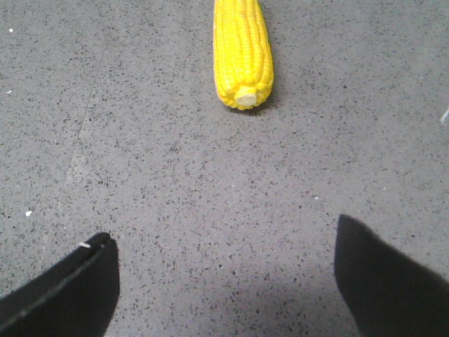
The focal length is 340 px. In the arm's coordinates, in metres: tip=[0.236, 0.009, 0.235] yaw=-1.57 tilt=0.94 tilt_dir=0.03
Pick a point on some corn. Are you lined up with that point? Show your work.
Corn: pixel (242, 53)
Where the gripper would land if it went straight down: (241, 319)
Gap right in the image ≈ 0.011 m
Gap up in the image ≈ 0.194 m
Image right, in the arm's axes = (cos(yaw), sin(yaw)) = (cos(-1.57), sin(-1.57)) = (0.001, -1.000)
Image up, in the arm's axes = (-sin(yaw), cos(yaw)) = (1.000, 0.001)
Move = gap right · image right + gap up · image up = 0.011 · (0.001, -1.000) + 0.194 · (1.000, 0.001) = (0.194, -0.011) m
New position = tip + move = (0.236, 0.009) + (0.194, -0.011) = (0.430, -0.002) m
Distance to move = √(0.194² + (-0.011)²) = 0.194 m
Lined up (within 0.02 m)? 0.194 ≥ 0.02, so no
